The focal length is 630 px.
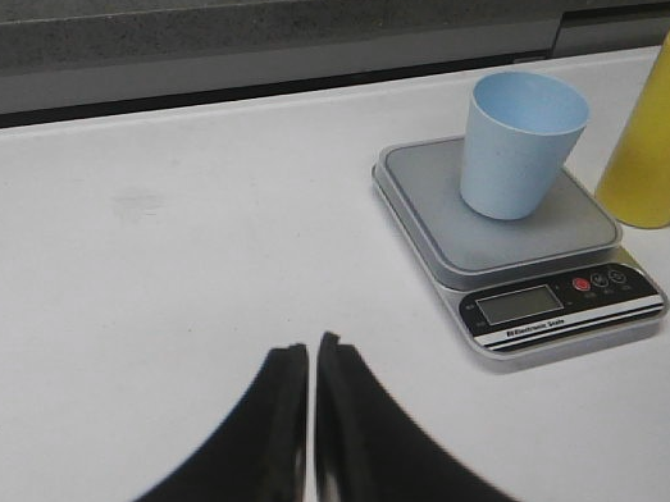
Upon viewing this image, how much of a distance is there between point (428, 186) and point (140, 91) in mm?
289

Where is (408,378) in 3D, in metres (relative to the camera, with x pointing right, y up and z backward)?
(0.046, -0.080, -0.398)

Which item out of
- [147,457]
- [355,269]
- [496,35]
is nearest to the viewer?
[147,457]

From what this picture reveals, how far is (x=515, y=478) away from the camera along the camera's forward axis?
35.7cm

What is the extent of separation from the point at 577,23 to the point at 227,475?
0.737m

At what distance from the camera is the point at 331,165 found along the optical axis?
54.6cm

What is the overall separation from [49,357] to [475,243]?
0.943 ft

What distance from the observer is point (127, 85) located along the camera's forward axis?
0.569 meters

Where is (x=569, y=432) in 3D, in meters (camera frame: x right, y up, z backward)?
(0.138, -0.107, -0.380)

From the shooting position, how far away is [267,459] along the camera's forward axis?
7.9cm

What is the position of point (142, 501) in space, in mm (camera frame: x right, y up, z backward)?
(-21, -27, -68)

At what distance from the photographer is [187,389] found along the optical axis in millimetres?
380

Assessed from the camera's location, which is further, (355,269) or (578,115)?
(355,269)

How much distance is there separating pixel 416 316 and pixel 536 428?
0.102m

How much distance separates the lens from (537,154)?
15.67 inches

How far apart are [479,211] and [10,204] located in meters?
0.357

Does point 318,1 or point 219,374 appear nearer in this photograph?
point 219,374

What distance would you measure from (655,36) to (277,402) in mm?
801

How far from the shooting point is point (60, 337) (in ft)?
1.310

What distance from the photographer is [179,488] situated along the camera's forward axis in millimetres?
71

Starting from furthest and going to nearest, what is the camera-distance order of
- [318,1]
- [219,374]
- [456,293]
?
[318,1] → [456,293] → [219,374]

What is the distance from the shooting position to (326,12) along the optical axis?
56.7cm

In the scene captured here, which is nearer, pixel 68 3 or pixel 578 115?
pixel 578 115
